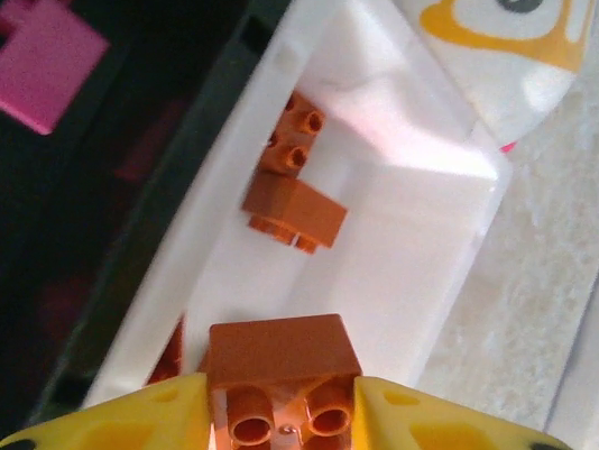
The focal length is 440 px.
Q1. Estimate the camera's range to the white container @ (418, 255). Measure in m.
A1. About 0.186 m.

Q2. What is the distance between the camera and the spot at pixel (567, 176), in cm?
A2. About 39.5 cm.

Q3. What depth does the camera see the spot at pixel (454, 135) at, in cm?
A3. About 16.1 cm.

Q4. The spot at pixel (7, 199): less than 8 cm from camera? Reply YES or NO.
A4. NO.

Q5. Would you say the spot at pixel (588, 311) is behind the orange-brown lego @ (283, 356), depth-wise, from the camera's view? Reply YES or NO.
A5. YES.

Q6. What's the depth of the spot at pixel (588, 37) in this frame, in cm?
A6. About 19.5 cm.

